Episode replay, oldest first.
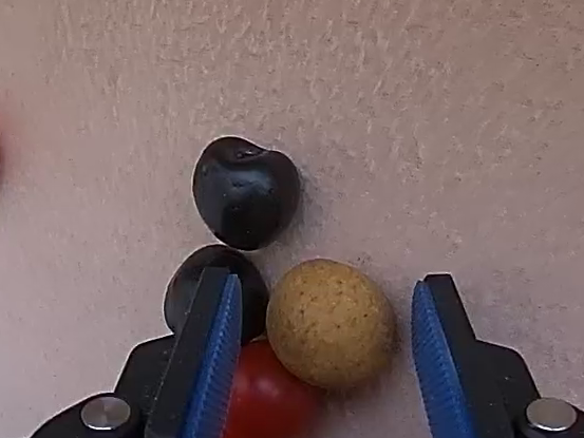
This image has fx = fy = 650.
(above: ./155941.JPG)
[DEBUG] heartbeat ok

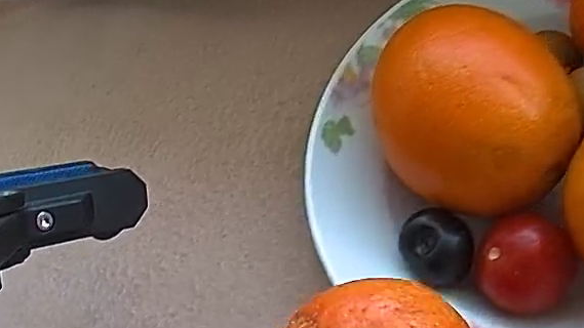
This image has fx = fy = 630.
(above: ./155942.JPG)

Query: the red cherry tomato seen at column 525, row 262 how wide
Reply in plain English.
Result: The true width of the red cherry tomato seen at column 525, row 262 is 3.1cm.
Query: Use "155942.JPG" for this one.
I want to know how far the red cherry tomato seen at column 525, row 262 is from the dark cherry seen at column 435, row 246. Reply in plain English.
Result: The red cherry tomato seen at column 525, row 262 and the dark cherry seen at column 435, row 246 sit about 2.9cm from each other.
